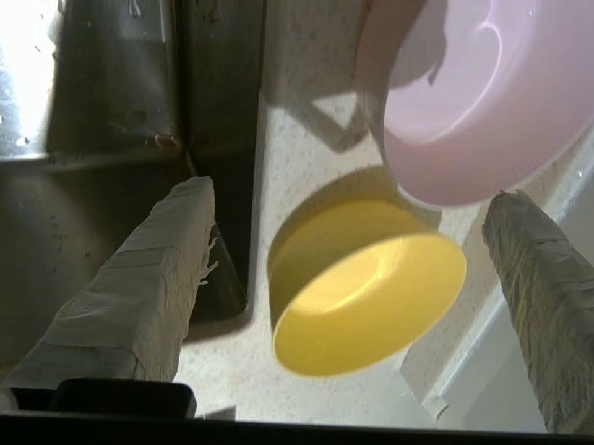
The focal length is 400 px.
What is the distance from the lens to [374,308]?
0.279 m

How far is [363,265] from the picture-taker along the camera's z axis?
27.0 cm

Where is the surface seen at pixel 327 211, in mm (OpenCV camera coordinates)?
(18, -6, 228)

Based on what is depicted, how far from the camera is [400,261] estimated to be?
10.43 inches

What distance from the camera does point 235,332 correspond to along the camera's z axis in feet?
0.905

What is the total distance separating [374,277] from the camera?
27.6 cm

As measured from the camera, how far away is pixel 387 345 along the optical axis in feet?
0.898

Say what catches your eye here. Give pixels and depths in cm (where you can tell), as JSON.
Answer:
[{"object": "pink bowl", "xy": [491, 92]}, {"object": "sink", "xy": [40, 92]}, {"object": "tabletop", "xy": [299, 92]}, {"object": "yellow-green bowl", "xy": [367, 291], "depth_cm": 28.0}]

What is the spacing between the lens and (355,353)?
26.9cm

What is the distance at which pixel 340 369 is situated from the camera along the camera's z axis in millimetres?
262
